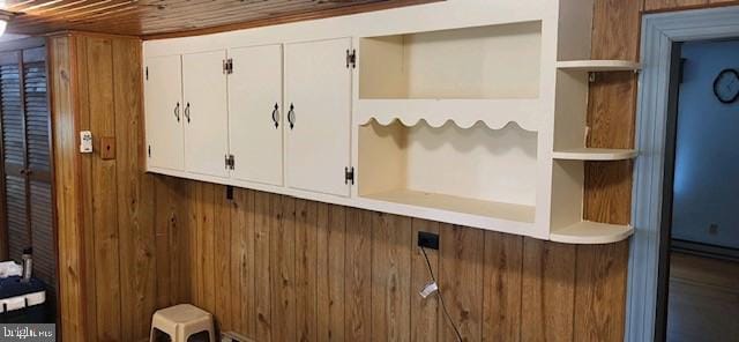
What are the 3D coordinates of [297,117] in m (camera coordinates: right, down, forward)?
(-0.34, -0.25, 2.74)

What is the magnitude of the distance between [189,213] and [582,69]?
2.81 metres

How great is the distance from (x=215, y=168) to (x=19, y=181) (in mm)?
1640

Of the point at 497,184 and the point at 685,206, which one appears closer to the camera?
the point at 497,184

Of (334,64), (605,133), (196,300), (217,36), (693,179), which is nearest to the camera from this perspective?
(605,133)

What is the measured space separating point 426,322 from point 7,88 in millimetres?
3144

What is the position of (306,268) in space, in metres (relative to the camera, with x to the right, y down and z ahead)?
(-0.34, 0.53, 3.18)

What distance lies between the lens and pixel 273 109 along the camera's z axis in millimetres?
2855

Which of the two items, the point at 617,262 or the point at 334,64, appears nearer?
the point at 617,262

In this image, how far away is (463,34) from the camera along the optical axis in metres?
2.39

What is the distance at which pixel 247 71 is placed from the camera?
2.97 m

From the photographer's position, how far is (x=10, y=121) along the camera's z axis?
386cm

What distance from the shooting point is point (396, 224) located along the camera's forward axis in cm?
274

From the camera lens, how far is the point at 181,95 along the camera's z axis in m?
3.40

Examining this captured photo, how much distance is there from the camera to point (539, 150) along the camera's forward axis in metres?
1.93

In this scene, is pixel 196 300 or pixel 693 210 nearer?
pixel 196 300

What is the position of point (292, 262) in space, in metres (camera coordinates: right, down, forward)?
(-0.43, 0.51, 3.25)

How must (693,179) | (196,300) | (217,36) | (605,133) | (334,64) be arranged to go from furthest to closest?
(693,179), (196,300), (217,36), (334,64), (605,133)

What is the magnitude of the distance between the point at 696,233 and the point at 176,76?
550 cm

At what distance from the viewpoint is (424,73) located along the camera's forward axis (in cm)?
254

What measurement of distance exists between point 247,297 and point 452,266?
1528 mm

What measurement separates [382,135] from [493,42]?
0.63 metres

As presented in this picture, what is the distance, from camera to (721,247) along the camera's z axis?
600 centimetres
